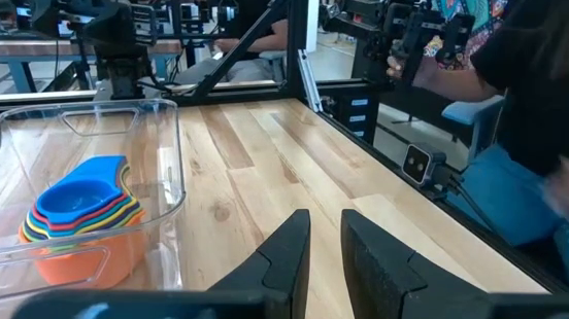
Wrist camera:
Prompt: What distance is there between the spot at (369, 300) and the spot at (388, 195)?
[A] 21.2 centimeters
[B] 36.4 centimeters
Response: [B] 36.4 centimeters

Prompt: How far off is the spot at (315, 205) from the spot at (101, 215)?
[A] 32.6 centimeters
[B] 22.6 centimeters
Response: [B] 22.6 centimeters

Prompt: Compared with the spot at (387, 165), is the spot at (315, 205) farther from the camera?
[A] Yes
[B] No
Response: [B] No

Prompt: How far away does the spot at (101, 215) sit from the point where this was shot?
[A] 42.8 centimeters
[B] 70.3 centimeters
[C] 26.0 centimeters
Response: [C] 26.0 centimeters

